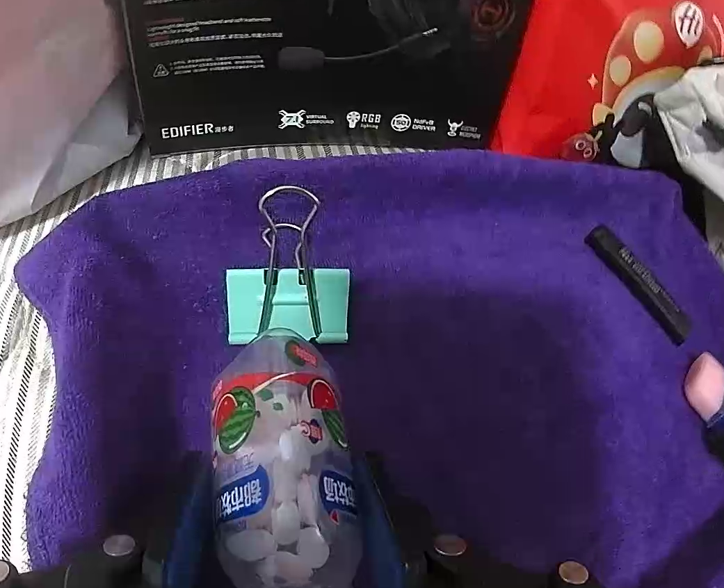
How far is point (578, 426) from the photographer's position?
0.481 ft

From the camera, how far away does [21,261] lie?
0.121m

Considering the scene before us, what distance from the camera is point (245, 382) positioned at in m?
0.098

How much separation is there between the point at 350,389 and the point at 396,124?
16.7cm

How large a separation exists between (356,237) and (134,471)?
12.5 centimetres

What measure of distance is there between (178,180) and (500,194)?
0.481ft

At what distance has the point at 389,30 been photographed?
0.191 metres

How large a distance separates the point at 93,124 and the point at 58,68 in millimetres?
42

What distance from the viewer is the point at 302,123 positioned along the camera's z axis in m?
0.224

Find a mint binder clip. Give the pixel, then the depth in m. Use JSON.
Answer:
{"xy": [288, 304], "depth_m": 0.140}

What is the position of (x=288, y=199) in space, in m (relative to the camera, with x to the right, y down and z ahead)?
(-0.028, -0.038, 0.166)

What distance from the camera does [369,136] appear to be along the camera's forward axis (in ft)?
0.792

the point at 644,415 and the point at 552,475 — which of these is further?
the point at 644,415

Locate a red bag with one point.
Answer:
[638,12]

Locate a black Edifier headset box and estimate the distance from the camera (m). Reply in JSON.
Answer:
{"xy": [325, 5], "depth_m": 0.174}

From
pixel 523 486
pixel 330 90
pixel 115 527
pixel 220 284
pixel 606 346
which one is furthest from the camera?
pixel 330 90

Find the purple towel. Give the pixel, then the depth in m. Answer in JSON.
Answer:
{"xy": [464, 318], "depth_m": 0.168}

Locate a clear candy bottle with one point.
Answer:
[283, 471]

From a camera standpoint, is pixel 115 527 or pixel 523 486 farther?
pixel 523 486

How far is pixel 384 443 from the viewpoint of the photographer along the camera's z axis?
12.9cm

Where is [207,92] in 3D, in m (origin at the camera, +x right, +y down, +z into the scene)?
(-0.074, -0.108, 0.195)

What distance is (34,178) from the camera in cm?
15.4
